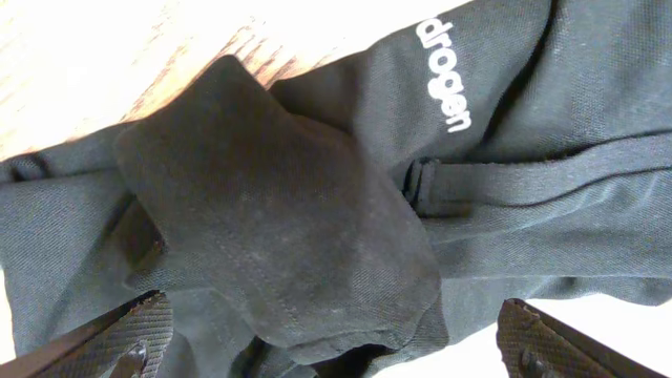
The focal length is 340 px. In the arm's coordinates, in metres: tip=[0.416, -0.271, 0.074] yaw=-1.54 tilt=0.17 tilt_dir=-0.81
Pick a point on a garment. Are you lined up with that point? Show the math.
Garment: at (435, 182)
Going straight down, the gripper lands at: (330, 291)
Offset right in the picture ≈ 0.048 m
Offset up in the picture ≈ 0.020 m
Picture right, in the arm's axes = (cos(yaw), sin(yaw)) = (cos(-1.54), sin(-1.54)) = (0.031, -1.000)
Picture up, in the arm's axes = (-sin(yaw), cos(yaw)) = (1.000, 0.031)
Move = offset right × picture right + offset up × picture up = 0.048 × (0.031, -1.000) + 0.020 × (1.000, 0.031) = (0.021, -0.047) m
Goal = tip + move = (0.416, -0.271) + (0.021, -0.047) = (0.437, -0.318) m
Distance to move = √(0.021² + (-0.047)²) = 0.051 m
Lined up (within 0.02 m)? 0.051 ≥ 0.02, so no
